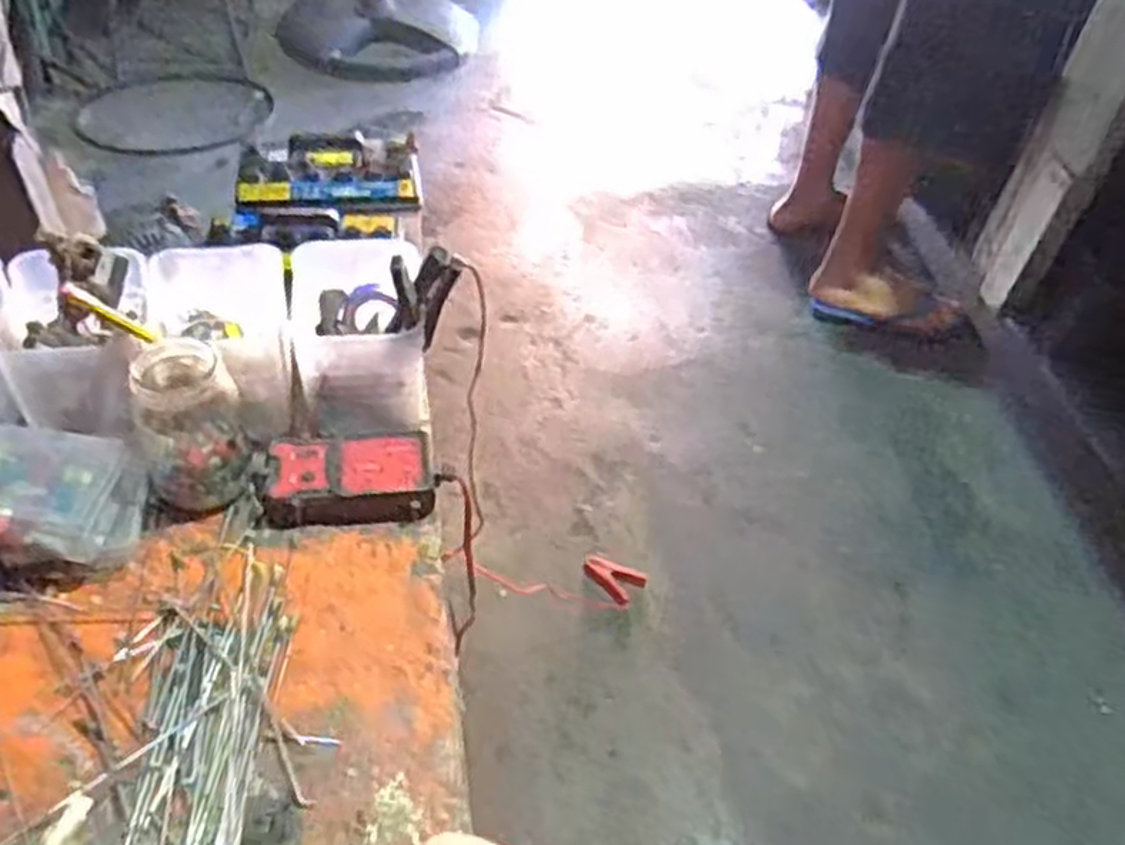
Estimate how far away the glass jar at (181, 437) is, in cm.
62.3
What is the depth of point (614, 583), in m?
1.19
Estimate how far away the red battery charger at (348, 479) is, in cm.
65.1
